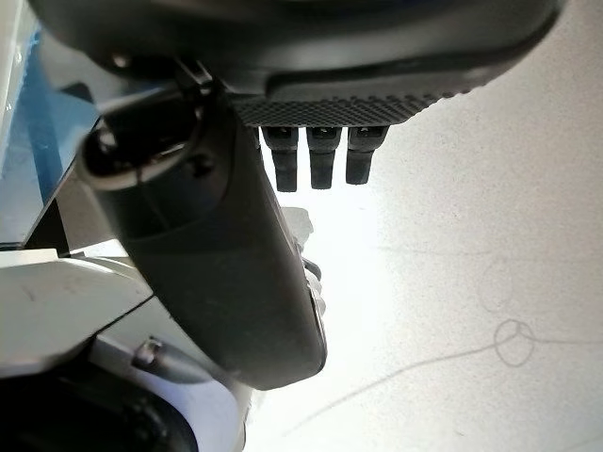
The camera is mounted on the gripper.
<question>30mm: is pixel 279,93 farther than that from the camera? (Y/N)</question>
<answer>Y</answer>
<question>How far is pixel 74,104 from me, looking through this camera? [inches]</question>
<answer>7.0in</answer>
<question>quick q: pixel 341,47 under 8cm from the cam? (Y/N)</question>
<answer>Y</answer>
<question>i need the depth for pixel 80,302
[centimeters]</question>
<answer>14.8cm</answer>
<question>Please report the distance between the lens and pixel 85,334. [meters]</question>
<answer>0.099m</answer>
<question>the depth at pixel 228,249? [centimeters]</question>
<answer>6.3cm</answer>
